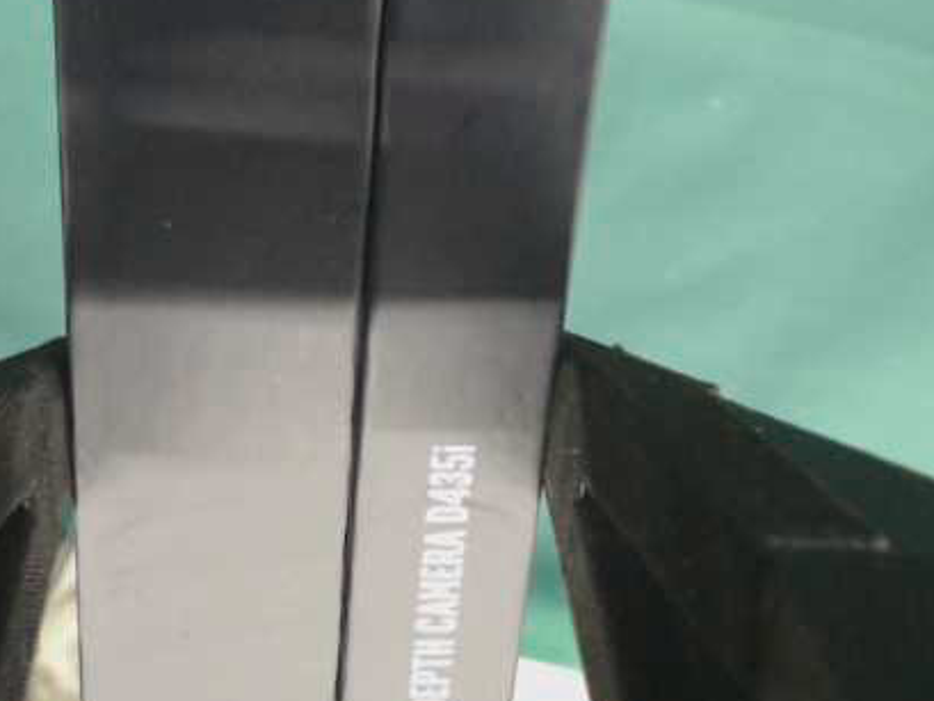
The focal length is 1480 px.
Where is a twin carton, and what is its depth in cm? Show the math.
Position in the image: (224, 160)
Edge pixels: (67, 280), (567, 280)
Size in the image = 567 − 67 = 500 px
Real size ≈ 4.4 cm
Depth = focal length × real size / size in the image = 1480 × 4.4 / 500 = 13.0 cm
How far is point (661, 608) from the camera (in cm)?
12.6
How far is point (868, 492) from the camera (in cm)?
10.1
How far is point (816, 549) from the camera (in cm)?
9.2
